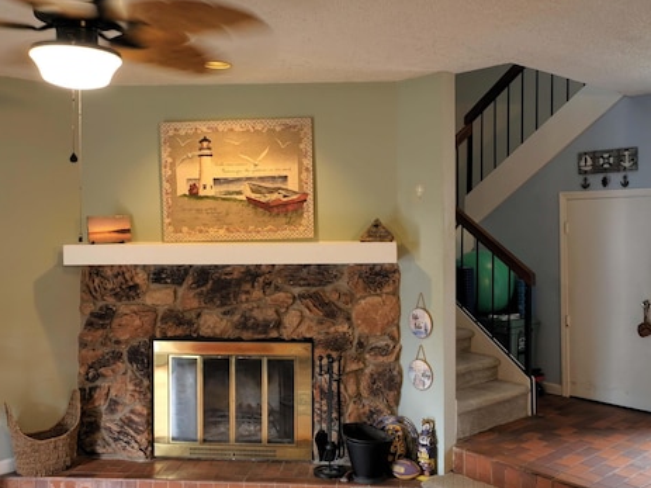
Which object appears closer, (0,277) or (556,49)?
(556,49)

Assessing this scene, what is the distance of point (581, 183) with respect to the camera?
14.5ft

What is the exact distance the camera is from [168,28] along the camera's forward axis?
102 inches

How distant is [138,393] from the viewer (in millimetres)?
3708

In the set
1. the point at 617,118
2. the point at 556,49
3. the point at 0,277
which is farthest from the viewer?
the point at 617,118

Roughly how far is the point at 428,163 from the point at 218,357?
1.79 m

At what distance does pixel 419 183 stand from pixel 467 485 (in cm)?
175

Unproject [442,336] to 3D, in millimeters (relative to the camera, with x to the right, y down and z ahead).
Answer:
(692, 547, 3423)

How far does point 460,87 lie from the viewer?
626 cm

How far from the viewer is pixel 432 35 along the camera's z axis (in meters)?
2.71

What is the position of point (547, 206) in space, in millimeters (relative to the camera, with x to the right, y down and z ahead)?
(1805, -310, 4643)

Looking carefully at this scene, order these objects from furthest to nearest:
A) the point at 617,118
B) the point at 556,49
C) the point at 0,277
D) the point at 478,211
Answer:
1. the point at 478,211
2. the point at 617,118
3. the point at 0,277
4. the point at 556,49

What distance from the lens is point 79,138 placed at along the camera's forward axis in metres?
3.69

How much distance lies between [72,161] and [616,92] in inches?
146

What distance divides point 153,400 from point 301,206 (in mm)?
1555

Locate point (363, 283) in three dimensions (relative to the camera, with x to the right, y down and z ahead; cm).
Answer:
(24, 24, 360)

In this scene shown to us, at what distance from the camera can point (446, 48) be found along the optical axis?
114 inches

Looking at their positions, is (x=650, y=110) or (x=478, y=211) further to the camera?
(x=478, y=211)

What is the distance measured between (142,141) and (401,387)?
226cm

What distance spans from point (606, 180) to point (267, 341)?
2765 millimetres

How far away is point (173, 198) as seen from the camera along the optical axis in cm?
365

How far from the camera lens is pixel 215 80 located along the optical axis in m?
3.54

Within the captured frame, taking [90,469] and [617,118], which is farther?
[617,118]
